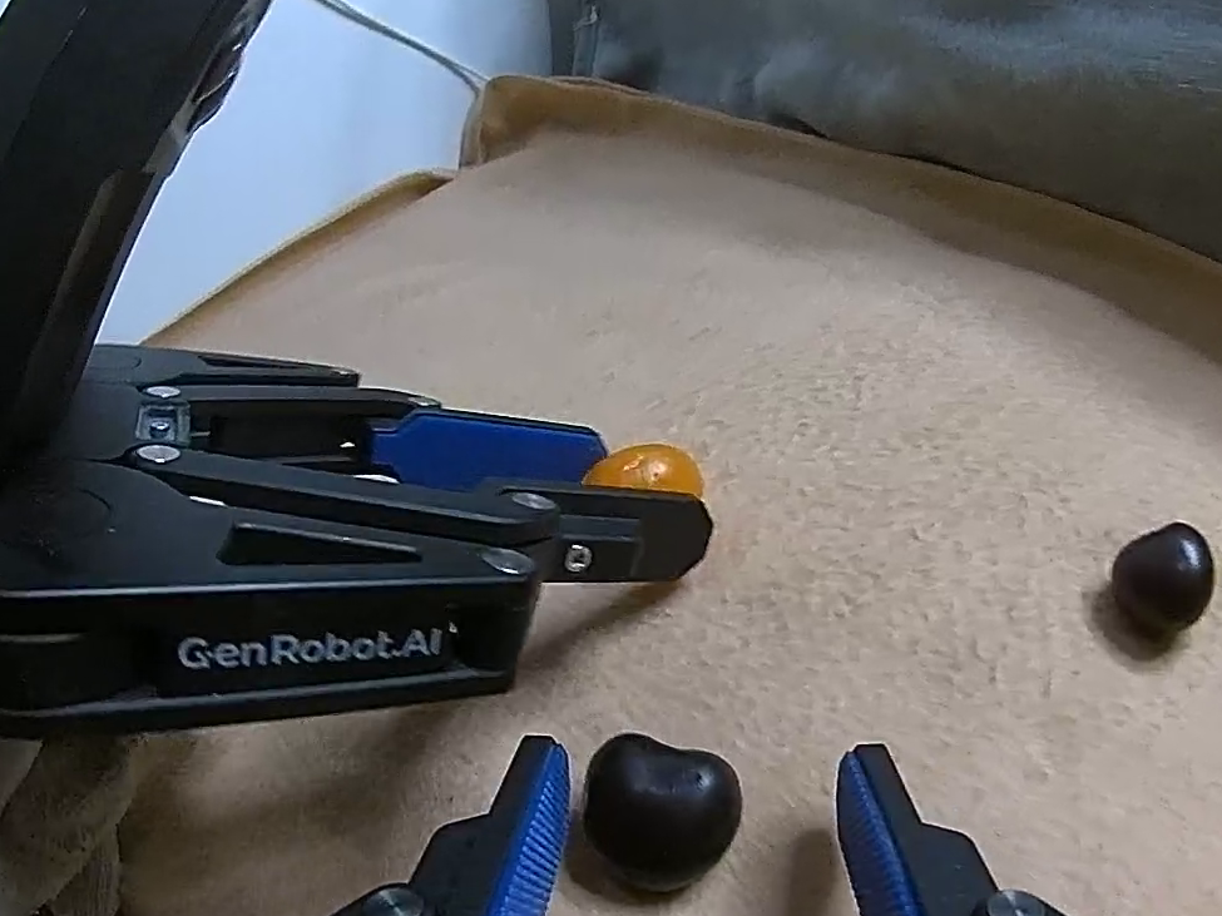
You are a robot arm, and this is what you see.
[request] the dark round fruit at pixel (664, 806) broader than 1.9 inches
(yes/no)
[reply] no
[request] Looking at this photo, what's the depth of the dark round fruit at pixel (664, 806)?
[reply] 117 millimetres
